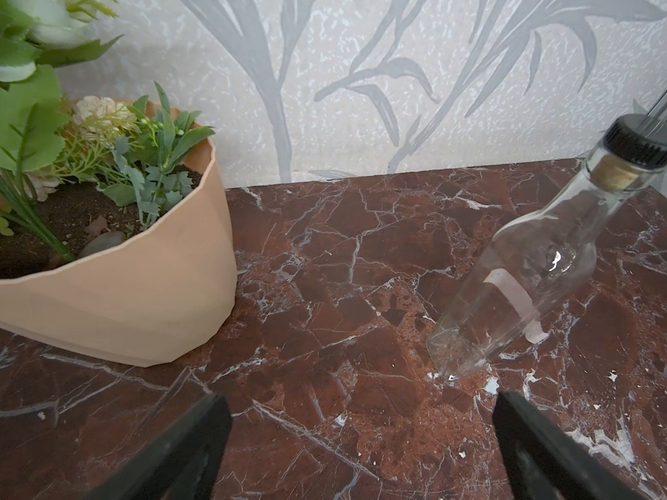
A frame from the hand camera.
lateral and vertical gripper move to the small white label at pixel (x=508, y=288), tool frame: 10.3 centimeters right and 2.4 centimeters down
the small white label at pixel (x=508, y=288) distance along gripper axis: 10.1 centimeters
